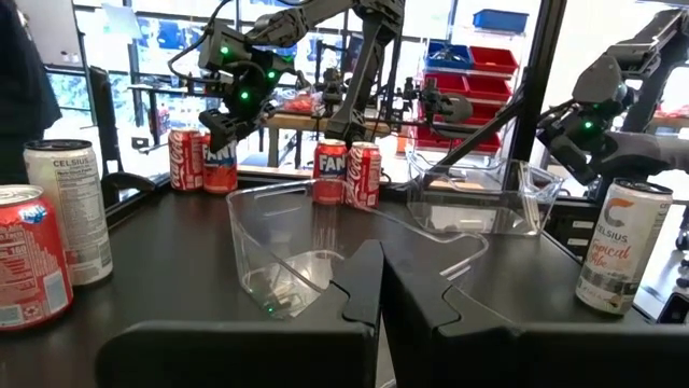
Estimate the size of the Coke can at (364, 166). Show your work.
True size ≈ 12.6 cm
Opposite edges: (362, 207), (366, 143)
Apparent size = √((366 − 362)² + (207 − 143)²) = 64 px
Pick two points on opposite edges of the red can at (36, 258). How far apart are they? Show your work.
True size ≈ 12.6 cm
Opposite edges: (36, 186), (36, 323)
Apparent size = 323 − 186 = 137 px
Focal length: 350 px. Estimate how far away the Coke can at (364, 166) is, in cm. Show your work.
Depth = focal length × true size / apparent size = 350 × 12.6 / 64 = 68.9 cm
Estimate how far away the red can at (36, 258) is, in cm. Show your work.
Depth = focal length × true size / apparent size = 350 × 12.6 / 137 = 32.2 cm
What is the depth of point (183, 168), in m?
0.693
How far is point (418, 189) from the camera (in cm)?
70.8
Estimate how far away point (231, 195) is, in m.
0.410
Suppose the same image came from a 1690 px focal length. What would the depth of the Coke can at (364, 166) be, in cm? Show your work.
Depth = focal length × true size / apparent size = 1690 × 12.6 / 64 = 332.7 cm
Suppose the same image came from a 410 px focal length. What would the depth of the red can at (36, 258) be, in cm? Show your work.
Depth = focal length × true size / apparent size = 410 × 12.6 / 137 = 37.7 cm
